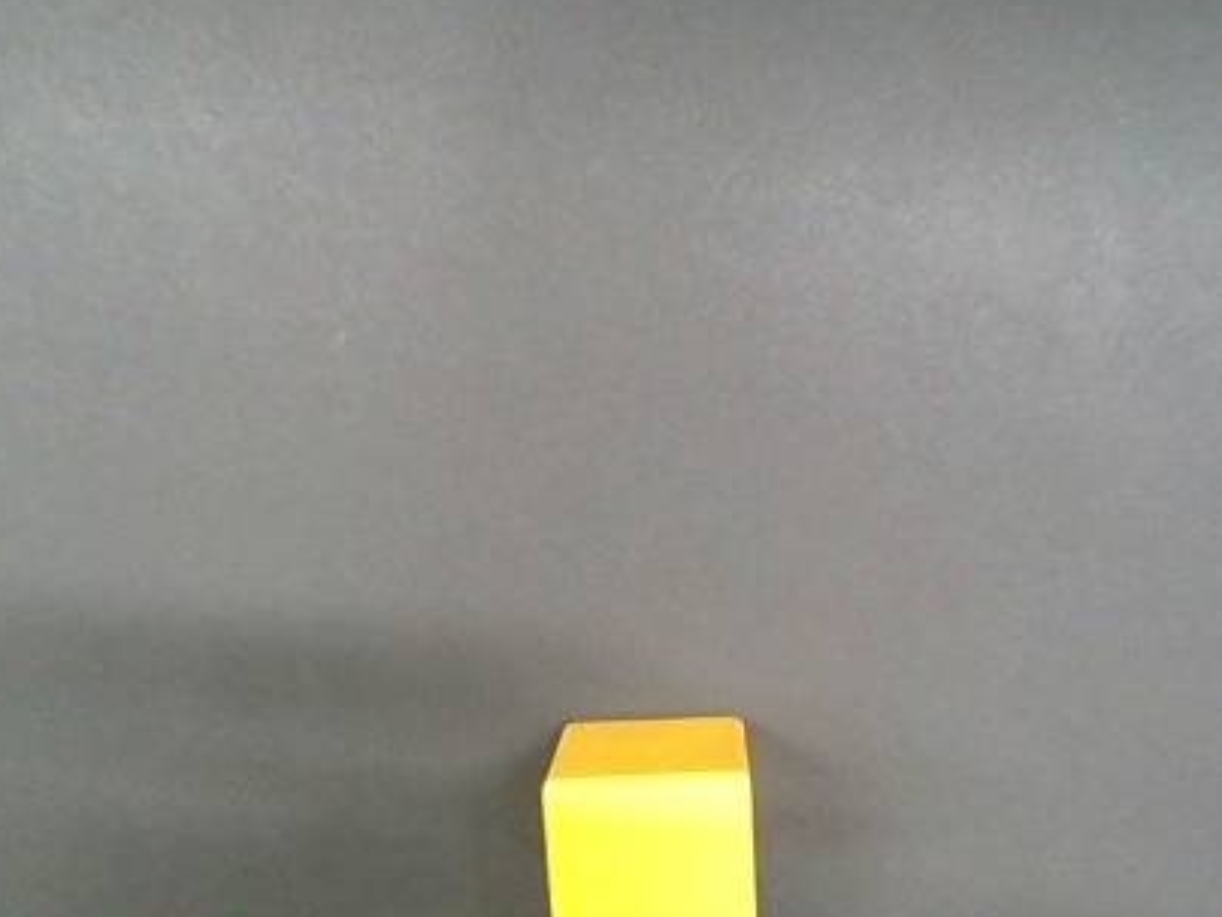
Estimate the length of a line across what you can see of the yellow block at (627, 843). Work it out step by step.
True size ≈ 4.8 cm
Edges: (550, 846), (753, 839)
Apparent size = √((753 - 550)² + (846 - 839)²) = 203 px
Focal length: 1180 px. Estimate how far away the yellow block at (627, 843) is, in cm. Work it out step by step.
Depth = focal length · true size / apparent size = 1180 · 4.8 / 203 = 27.9 cm
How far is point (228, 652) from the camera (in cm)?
32.8
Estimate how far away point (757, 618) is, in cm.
32.2
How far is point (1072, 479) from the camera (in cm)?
31.4
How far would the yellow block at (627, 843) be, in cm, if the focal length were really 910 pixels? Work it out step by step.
Depth = focal length · true size / apparent size = 910 · 4.8 / 203 = 21.5 cm
